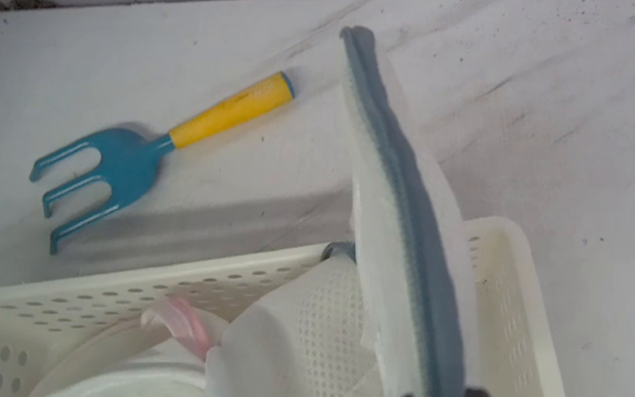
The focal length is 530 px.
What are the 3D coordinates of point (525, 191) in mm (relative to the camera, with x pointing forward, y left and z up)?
(398, -163, 5)

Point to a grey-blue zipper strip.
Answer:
(418, 222)

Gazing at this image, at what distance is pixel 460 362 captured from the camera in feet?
0.259

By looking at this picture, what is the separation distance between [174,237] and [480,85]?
27.2cm

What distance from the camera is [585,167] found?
15.57 inches

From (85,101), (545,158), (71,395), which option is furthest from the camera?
(85,101)

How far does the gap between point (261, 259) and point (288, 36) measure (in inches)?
10.24

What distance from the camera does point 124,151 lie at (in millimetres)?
468

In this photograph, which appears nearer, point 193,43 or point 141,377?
point 141,377

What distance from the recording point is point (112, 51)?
0.540 metres

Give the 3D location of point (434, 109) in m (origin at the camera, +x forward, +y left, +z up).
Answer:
(0.445, -0.101, 0.072)

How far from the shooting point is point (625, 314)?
34.8 cm

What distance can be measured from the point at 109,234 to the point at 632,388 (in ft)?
1.285

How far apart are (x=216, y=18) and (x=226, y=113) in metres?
0.126

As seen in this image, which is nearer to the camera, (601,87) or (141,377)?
(141,377)

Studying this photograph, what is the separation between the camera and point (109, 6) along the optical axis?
22.34 inches

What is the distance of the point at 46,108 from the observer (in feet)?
1.729

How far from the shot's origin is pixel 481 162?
0.416 metres
